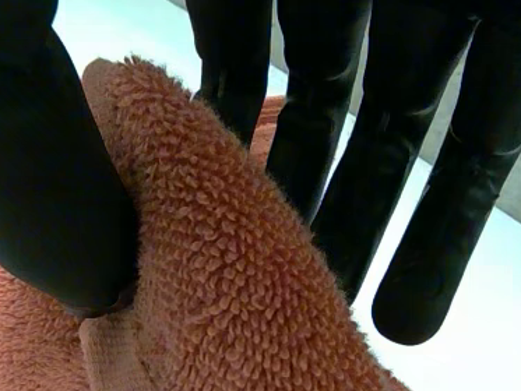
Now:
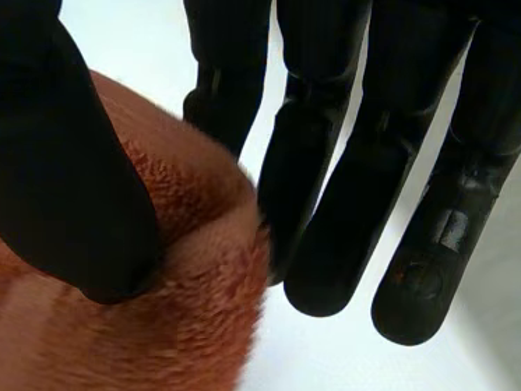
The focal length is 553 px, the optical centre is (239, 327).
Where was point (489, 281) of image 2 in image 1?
out of view
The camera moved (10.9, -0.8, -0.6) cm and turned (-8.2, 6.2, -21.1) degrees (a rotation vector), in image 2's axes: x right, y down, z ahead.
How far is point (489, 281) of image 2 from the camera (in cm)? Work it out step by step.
Same point in image 1: out of view, so can't triangulate
Depth by eye: about 56.9 cm
